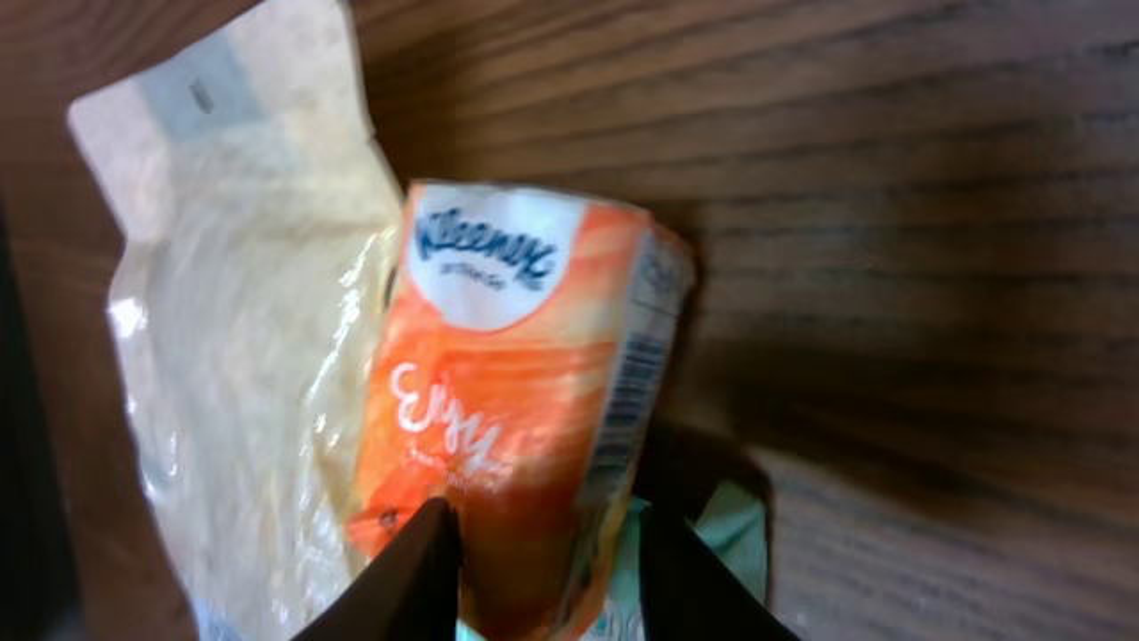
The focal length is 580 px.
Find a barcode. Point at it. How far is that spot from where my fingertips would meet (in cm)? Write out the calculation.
Where the fingertips would meet: pixel (563, 530), depth ≈ 9.5 cm
Barcode: pixel (646, 349), depth ≈ 9.1 cm
Forward = object depth - fingertip depth = 9.1 - 9.5 = -0.4 cm
Right of the fingertips ≈ 1.3 cm
Down from the fingertips ≈ -3.0 cm
Total distance = √(forward² + right² + down²) = √((-0.4)² + 1.3² + (-3.0)²) = 3.3 cm
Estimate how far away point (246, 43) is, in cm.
12.6
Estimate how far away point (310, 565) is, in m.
0.143
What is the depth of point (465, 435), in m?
0.089
